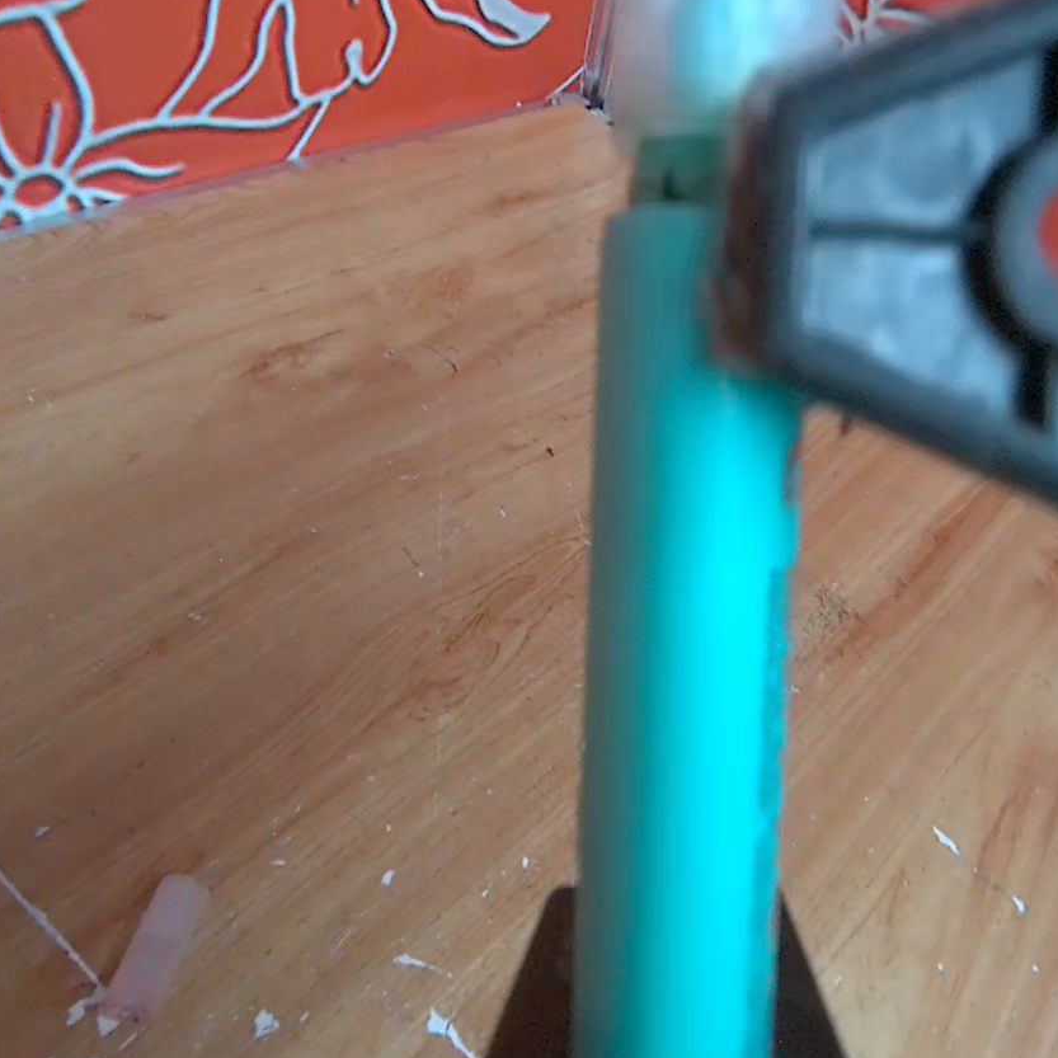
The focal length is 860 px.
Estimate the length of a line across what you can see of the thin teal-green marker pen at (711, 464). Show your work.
True size: about 1.3 cm
Endpoints: (595, 457), (792, 470)
Size in the image = sqrt((792 - 595)^2 + (470 - 457)^2) = 197 px
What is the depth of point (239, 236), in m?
0.505
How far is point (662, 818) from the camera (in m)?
0.056
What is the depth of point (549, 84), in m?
0.752
